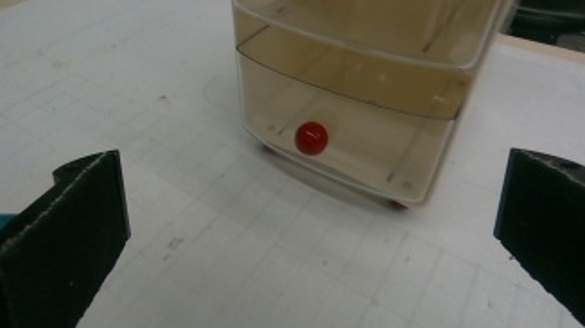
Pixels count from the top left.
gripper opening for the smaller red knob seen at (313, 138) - 1.6 centimetres
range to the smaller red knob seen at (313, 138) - 19.5 centimetres
